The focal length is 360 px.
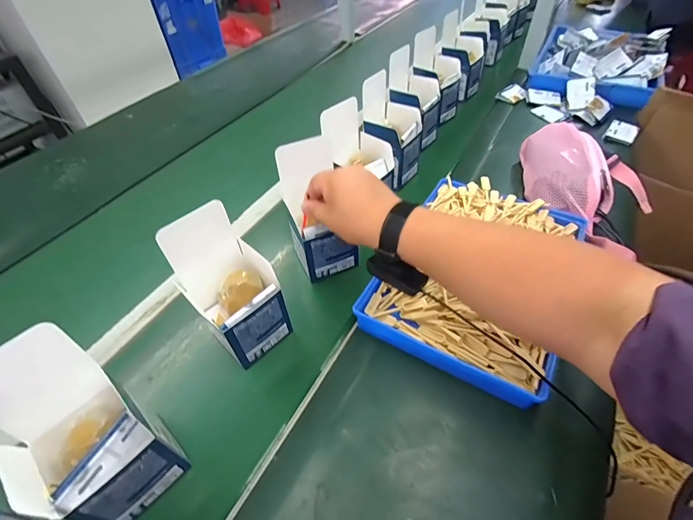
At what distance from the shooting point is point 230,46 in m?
2.43

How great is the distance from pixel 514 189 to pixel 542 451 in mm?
447

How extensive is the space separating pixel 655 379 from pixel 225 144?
0.85 m

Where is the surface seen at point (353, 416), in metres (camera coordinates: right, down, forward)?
(0.007, 0.175, 0.404)

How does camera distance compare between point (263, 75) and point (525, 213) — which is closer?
point (525, 213)

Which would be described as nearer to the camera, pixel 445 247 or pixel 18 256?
pixel 445 247

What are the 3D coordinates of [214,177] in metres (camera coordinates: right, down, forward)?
(-0.311, -0.193, 0.849)

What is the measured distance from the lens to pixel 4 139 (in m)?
1.64

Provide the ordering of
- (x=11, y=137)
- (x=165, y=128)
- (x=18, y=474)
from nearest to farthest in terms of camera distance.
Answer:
(x=18, y=474) < (x=165, y=128) < (x=11, y=137)

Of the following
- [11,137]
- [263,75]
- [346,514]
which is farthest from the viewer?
[11,137]

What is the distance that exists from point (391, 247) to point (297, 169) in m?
0.19

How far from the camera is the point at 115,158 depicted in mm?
792

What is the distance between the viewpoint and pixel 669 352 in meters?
0.23

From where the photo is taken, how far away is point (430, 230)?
359 millimetres

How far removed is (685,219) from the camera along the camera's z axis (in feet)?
2.78

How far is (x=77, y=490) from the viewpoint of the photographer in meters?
0.29

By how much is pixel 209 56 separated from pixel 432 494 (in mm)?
2558

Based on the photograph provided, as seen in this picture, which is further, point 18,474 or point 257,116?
point 257,116

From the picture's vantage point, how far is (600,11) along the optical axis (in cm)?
133.3

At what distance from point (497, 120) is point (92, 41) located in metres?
1.96

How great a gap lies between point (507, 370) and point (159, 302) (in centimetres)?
48.1

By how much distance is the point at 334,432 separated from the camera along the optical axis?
39.6 centimetres

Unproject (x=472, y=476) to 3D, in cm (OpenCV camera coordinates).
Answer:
(12.7, 21.9, 36.5)
